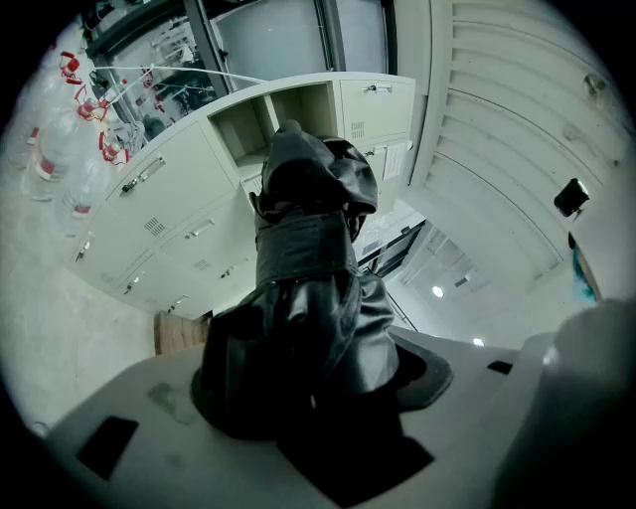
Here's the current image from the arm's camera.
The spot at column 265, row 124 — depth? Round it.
In this image, the depth of the spot at column 265, row 124 is roughly 0.5 metres.

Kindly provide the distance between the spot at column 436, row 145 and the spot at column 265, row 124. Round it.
Between the spot at column 436, row 145 and the spot at column 265, row 124, the distance is 1.8 metres.

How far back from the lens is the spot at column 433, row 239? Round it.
The spot at column 433, row 239 has a depth from the camera of 3.3 metres.

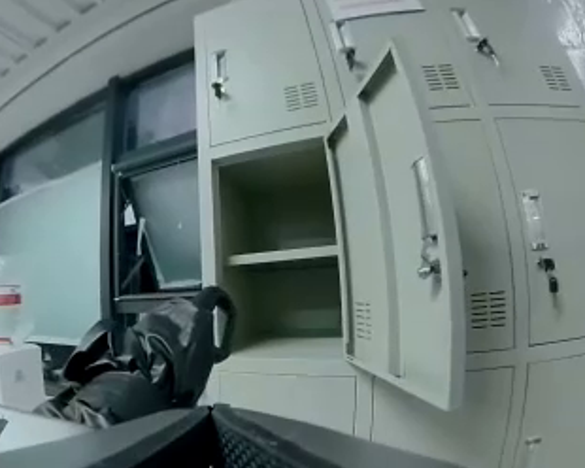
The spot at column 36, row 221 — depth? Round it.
In this image, the depth of the spot at column 36, row 221 is roughly 1.6 metres.

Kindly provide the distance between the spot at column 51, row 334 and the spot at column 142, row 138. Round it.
Between the spot at column 51, row 334 and the spot at column 142, row 138, the distance is 1.5 metres.

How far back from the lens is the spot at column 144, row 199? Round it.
The spot at column 144, row 199 has a depth from the camera of 1.5 metres.

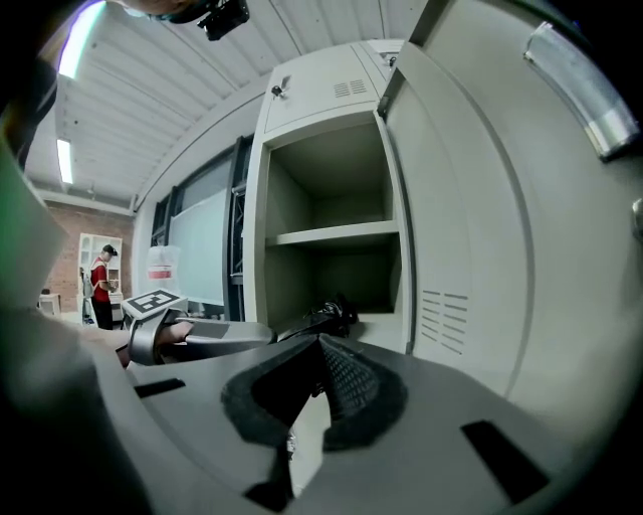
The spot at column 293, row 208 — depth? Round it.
In this image, the depth of the spot at column 293, row 208 is roughly 0.4 metres.

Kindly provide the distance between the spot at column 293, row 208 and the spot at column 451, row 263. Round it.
Between the spot at column 293, row 208 and the spot at column 451, row 263, the distance is 0.4 metres.

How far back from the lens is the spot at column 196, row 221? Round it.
The spot at column 196, row 221 has a depth from the camera of 1.5 metres.

